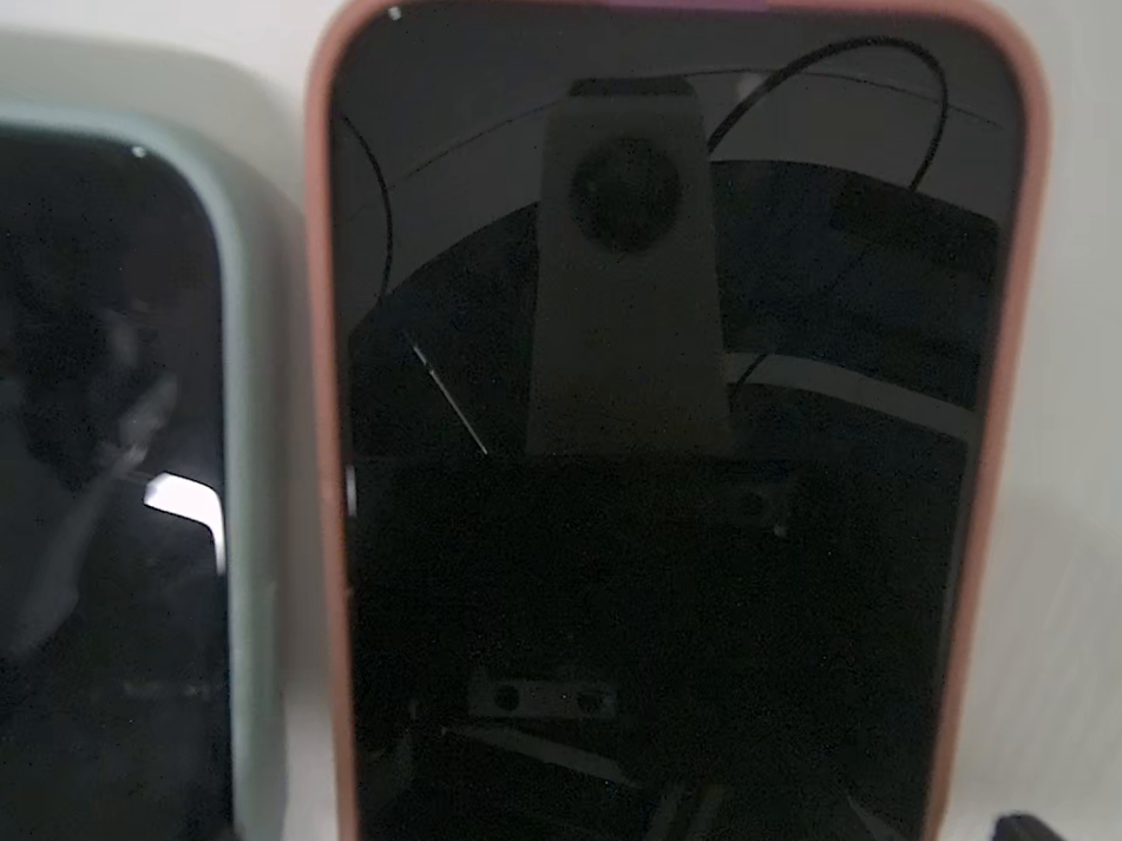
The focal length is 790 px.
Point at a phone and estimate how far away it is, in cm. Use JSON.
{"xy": [670, 222], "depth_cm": 8.4}
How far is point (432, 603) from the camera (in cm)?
9.4
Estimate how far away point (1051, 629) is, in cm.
10.3
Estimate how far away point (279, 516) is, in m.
0.098
